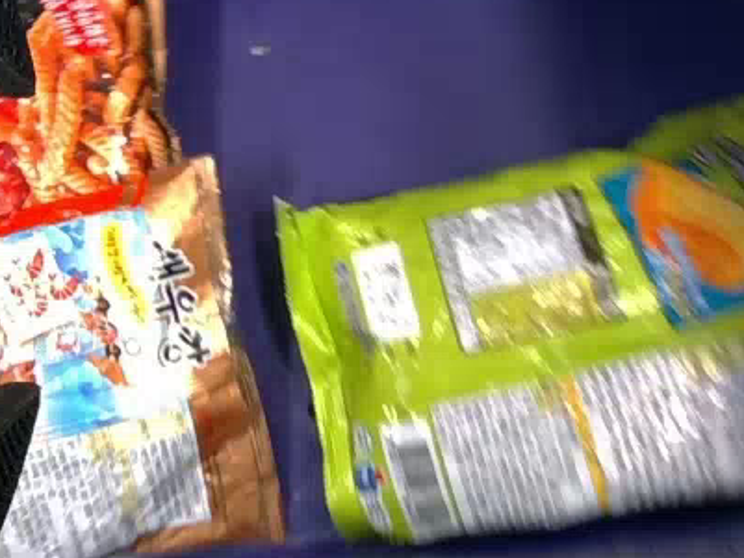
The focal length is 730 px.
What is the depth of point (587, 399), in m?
0.277
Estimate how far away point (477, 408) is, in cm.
28.1
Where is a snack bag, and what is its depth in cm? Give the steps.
Location: (587, 334)
Opposite edges: (557, 162), (625, 512)
Apparent span = √((625 - 557)² + (512 - 162)²) = 357 px
True span ≈ 14.0 cm
Depth = focal length · true span / apparent span = 730 · 14.0 / 357 = 28.6 cm
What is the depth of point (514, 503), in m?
0.277
